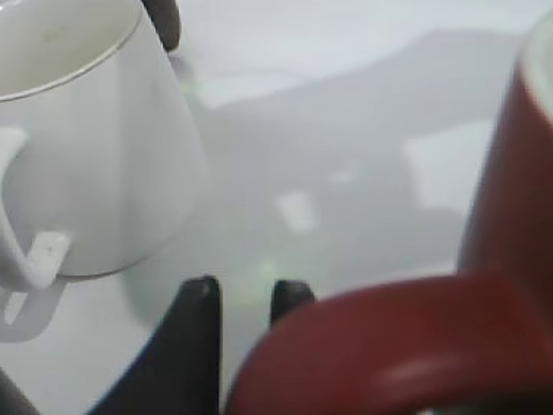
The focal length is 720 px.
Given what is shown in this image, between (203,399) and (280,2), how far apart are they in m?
0.342

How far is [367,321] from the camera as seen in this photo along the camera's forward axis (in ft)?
0.242

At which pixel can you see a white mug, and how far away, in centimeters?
(74, 125), 23.1 centimeters

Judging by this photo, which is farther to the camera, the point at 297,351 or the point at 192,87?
the point at 192,87

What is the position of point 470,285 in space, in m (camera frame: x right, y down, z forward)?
(0.020, 0.008, 0.077)

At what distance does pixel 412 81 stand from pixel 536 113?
257mm

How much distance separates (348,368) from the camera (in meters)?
0.071

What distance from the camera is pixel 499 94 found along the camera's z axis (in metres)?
0.307

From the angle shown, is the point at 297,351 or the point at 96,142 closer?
the point at 297,351

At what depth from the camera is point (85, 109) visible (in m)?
0.230

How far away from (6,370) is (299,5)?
0.800ft

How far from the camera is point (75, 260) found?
0.867 ft

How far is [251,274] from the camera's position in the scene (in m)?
0.261

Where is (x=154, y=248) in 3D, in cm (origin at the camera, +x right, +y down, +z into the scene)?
(-4.6, 1.6, 27.5)

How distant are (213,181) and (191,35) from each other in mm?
124

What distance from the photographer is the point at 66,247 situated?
0.254 metres

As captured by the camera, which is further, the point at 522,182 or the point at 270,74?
the point at 270,74

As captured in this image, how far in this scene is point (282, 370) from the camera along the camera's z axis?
74mm
